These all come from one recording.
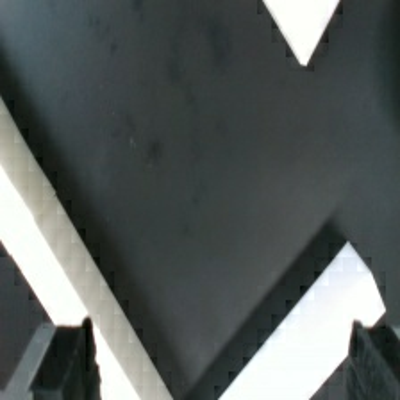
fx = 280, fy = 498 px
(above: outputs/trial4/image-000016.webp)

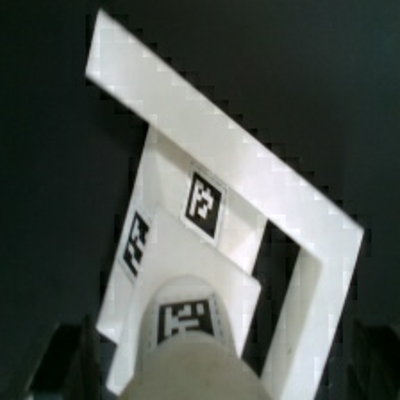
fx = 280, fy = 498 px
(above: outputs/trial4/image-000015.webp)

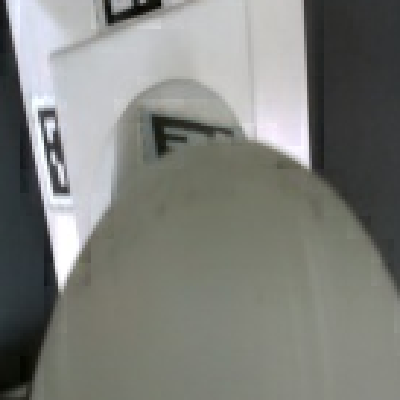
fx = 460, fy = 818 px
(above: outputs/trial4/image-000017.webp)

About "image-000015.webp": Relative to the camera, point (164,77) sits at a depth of 155 millimeters.
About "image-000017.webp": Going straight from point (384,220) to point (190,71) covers 131 millimeters.
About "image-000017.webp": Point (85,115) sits 140 millimeters from the camera.
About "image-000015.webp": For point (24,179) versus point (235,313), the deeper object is point (24,179).
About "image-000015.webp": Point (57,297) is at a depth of 192 millimeters.
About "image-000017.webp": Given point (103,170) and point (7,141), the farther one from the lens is point (7,141).
